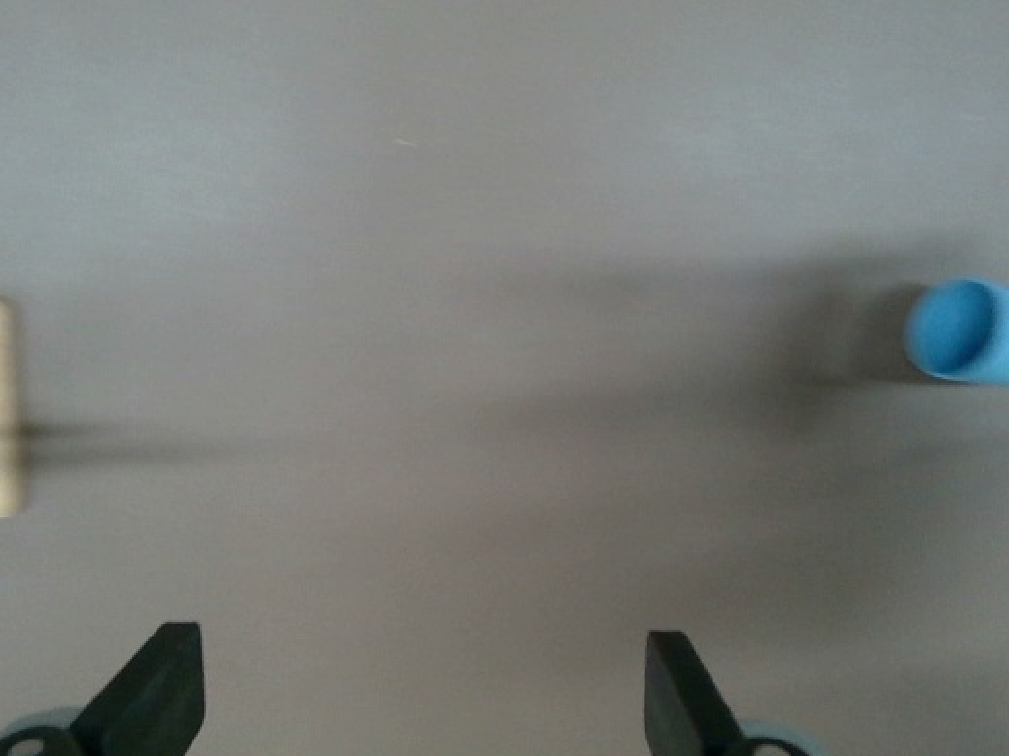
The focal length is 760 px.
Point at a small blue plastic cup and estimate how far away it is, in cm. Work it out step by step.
Position in the image: (974, 331)
Opposite edges: (994, 384), (1000, 287)
Apparent span = sqrt((1000 - 994)**2 + (384 - 287)**2) = 97 px
Real span ~ 7.3 cm
Depth = focal length * real span / apparent span = 760 * 7.3 / 97 = 57.2 cm
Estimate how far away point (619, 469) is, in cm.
59.1
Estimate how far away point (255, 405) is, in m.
0.549
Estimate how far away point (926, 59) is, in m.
0.554
